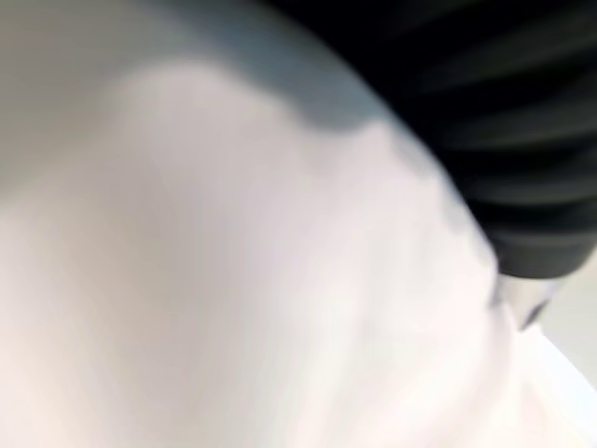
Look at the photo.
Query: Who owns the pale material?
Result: The photo can't tell that.
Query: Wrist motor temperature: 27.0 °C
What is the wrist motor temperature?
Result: 27.0 °C
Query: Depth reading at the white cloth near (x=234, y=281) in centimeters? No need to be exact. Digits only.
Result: 13
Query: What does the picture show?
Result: A blurry close-up of pale, white fabric-like material, with a black ridged gripper part at the upper right.
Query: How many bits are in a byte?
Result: Eight bits.
